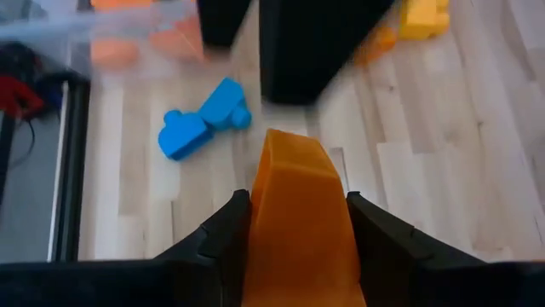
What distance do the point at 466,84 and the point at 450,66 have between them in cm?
3.2

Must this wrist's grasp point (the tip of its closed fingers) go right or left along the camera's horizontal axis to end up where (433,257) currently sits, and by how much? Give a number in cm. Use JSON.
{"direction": "right", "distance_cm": 2.4}

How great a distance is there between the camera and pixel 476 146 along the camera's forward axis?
0.35 metres

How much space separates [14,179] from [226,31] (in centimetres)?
171.3

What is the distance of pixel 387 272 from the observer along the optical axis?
0.07 meters

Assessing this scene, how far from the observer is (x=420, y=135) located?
0.36m

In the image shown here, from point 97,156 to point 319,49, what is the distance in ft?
1.38

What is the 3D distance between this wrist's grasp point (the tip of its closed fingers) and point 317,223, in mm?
32

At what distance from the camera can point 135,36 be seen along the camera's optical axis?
30.1 centimetres

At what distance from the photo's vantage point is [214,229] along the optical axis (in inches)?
2.87

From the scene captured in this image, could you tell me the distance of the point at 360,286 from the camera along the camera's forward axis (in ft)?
0.29

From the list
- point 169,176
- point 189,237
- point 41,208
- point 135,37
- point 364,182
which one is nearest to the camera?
point 189,237

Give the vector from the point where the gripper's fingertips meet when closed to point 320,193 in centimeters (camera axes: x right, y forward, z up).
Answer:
(0.2, -3.4, 0.9)

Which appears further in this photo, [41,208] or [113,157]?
[41,208]

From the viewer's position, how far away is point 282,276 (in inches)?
3.24

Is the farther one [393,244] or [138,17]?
[138,17]

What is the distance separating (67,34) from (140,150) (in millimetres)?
159

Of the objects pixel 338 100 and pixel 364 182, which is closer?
pixel 364 182

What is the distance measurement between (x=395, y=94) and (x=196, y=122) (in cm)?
26.8

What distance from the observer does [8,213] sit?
127.3 cm

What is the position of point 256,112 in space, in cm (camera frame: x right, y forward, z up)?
(-2.5, 38.4, 6.0)

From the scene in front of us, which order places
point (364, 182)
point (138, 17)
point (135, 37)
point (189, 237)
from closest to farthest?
point (189, 237)
point (138, 17)
point (135, 37)
point (364, 182)

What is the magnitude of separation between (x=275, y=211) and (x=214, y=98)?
308 millimetres

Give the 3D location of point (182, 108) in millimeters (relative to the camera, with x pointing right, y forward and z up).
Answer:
(-132, 395, 68)

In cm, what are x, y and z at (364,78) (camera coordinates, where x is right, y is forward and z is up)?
(12.5, 38.2, 10.7)

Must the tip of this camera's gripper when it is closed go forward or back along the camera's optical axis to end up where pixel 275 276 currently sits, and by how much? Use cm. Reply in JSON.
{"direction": "back", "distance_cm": 2.8}

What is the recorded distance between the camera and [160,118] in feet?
1.29
